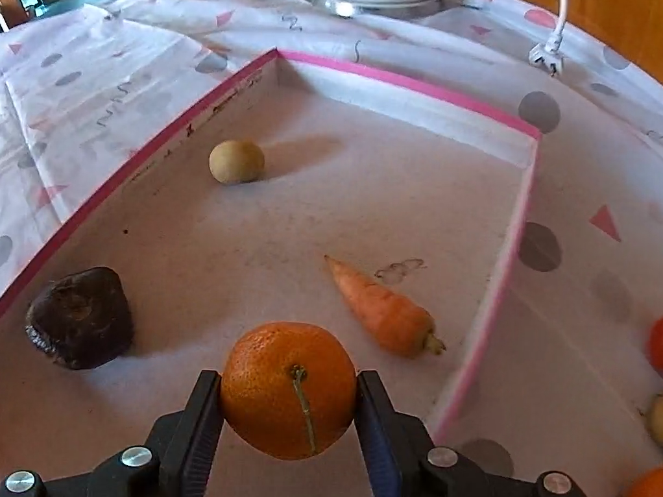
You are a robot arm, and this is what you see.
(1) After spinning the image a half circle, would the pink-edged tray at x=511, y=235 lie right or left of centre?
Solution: left
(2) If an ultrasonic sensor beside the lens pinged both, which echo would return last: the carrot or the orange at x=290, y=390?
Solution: the carrot
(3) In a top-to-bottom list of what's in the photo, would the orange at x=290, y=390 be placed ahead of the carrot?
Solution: no
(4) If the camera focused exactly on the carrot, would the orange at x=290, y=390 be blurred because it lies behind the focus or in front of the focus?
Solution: in front of the focus
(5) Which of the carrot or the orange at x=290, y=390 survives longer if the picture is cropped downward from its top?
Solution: the orange
